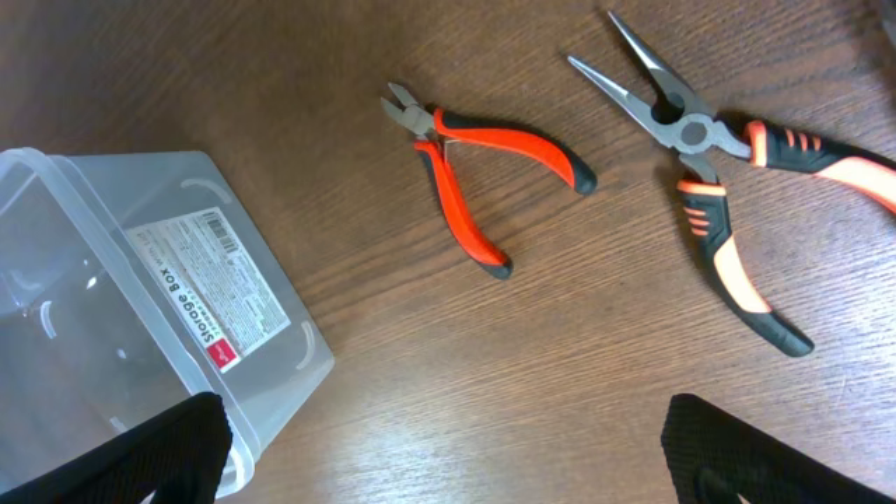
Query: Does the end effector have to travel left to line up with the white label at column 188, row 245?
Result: Yes
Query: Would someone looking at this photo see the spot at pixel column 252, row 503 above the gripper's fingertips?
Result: No
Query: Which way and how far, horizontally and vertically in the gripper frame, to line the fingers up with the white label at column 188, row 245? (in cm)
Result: 13.6 left, 2.6 down
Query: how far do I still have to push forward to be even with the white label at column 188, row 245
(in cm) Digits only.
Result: 14.5
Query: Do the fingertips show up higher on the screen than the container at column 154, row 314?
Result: No
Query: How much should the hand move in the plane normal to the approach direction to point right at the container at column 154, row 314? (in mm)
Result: 133 left, 42 down
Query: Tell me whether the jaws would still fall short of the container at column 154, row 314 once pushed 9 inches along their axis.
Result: No
